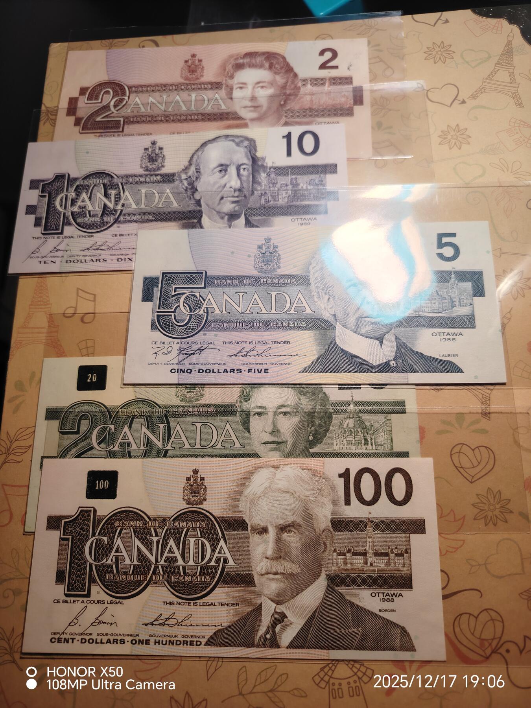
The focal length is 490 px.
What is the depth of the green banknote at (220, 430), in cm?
19.3
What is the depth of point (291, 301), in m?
0.204
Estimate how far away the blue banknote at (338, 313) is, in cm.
20.5
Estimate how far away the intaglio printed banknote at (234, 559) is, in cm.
18.4
